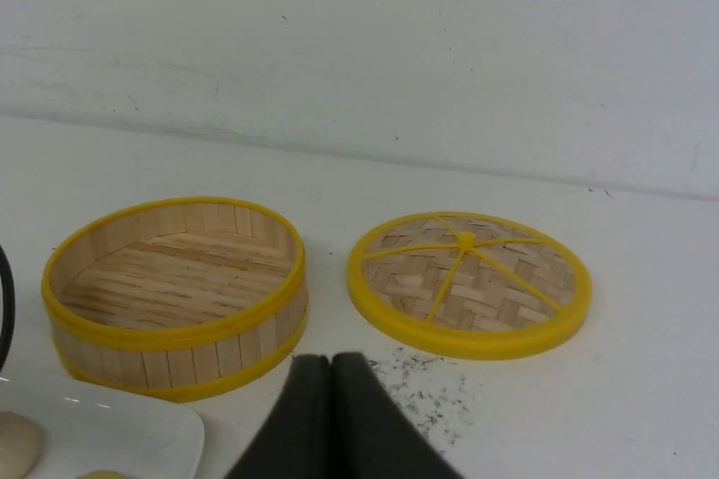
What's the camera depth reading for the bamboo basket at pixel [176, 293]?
~555 mm

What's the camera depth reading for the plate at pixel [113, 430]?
~460 mm

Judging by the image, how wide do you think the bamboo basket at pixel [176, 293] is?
~204 mm

